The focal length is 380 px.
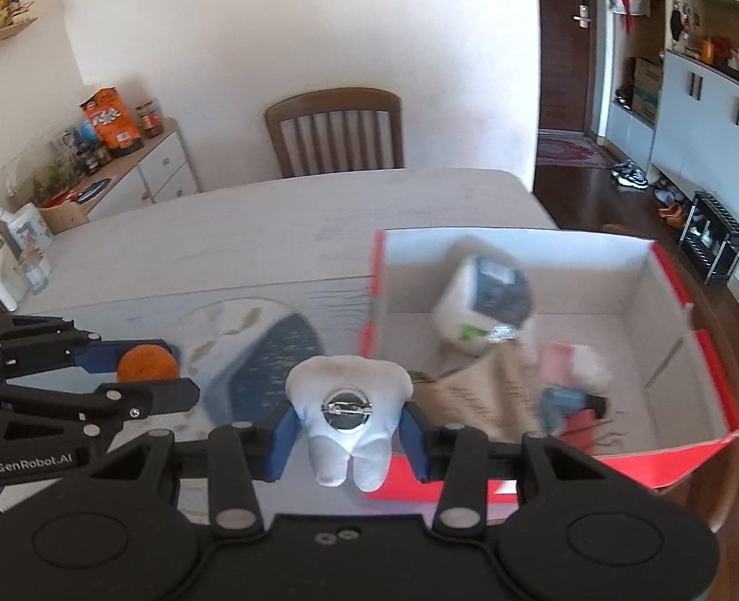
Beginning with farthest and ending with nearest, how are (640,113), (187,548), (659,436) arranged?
(640,113) → (659,436) → (187,548)

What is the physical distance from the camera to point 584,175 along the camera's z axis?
2.027 metres

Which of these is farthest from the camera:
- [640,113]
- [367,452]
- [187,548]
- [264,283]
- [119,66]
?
[640,113]

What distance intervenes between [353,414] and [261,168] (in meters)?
1.283

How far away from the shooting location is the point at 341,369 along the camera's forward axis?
127 mm

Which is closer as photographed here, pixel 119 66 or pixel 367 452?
pixel 367 452

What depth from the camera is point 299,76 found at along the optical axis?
3.326 feet

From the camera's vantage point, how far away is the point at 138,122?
99.5 cm

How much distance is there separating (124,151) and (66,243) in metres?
0.468

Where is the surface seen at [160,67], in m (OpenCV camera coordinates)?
(-0.670, -0.782, 0.939)

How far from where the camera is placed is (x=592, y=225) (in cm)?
169.0

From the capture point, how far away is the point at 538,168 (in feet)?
6.923

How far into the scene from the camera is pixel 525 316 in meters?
0.316

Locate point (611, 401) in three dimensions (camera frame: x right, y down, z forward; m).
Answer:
(0.219, 0.087, 0.283)

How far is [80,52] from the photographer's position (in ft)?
2.700

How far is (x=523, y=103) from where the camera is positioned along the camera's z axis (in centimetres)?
105.2

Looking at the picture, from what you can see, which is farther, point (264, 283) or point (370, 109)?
point (370, 109)

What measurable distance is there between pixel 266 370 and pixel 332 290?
0.122 m

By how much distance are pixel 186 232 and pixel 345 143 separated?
0.736 metres

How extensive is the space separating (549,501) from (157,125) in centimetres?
139.2

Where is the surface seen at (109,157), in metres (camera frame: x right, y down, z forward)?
(-0.841, -0.484, 0.967)

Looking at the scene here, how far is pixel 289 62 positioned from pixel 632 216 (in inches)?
73.37

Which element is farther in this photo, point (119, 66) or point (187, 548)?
point (119, 66)
